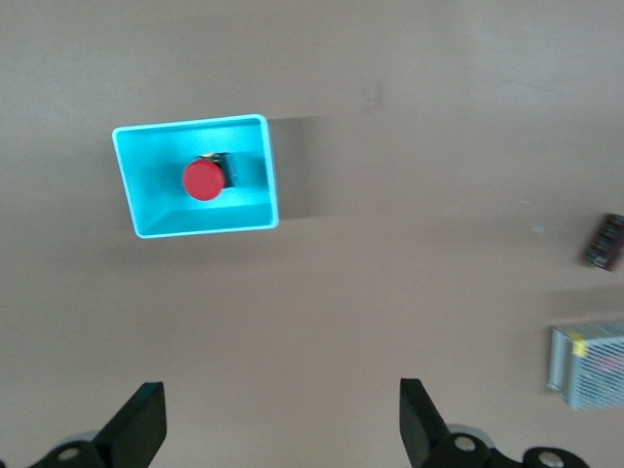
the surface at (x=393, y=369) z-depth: 52.5 cm
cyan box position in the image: (x=141, y=206)
